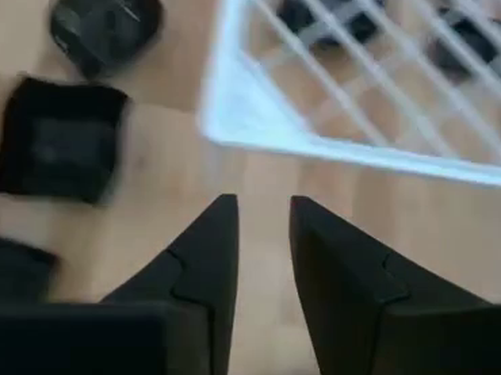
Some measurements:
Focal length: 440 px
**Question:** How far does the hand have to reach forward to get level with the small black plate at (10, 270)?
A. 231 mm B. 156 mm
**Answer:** B

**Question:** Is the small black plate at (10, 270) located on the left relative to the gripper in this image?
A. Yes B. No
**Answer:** A

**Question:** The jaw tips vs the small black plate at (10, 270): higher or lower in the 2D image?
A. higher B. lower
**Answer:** A

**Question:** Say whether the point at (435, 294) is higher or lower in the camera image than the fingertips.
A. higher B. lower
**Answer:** B

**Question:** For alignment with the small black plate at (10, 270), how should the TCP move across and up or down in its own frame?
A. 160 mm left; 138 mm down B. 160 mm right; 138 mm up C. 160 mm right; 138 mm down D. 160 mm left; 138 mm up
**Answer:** A

